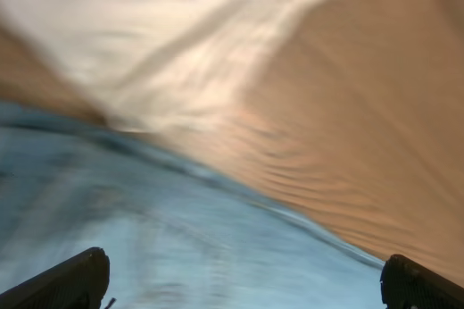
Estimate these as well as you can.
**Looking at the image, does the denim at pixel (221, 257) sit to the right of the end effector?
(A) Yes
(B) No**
B

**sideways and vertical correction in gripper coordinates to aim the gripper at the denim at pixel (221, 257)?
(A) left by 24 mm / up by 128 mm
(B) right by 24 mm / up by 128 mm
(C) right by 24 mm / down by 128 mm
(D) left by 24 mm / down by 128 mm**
D

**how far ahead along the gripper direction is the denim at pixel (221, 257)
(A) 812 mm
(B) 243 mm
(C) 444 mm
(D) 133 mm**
D

